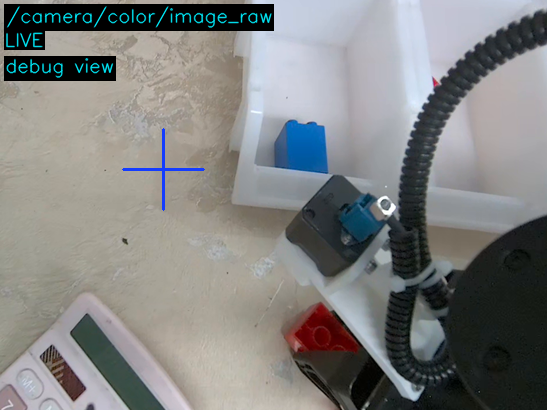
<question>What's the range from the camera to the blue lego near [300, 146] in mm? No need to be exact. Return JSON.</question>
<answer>{"result_mm": 306}</answer>
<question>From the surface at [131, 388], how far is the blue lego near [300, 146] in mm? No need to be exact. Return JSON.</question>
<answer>{"result_mm": 195}</answer>
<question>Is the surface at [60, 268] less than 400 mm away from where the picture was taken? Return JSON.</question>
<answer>{"result": true}</answer>
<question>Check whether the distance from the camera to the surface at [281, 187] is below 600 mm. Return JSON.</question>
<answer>{"result": true}</answer>
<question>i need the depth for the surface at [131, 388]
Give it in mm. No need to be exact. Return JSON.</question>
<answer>{"result_mm": 217}</answer>
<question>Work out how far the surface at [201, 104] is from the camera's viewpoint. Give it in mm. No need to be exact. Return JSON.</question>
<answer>{"result_mm": 334}</answer>
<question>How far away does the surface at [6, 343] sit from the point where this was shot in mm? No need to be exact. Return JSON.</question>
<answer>{"result_mm": 234}</answer>
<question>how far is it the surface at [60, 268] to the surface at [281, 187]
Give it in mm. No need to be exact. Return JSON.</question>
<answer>{"result_mm": 166}</answer>
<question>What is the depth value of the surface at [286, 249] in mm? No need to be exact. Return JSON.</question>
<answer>{"result_mm": 196}</answer>
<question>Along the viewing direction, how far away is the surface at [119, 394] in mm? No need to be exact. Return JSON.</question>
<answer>{"result_mm": 219}</answer>
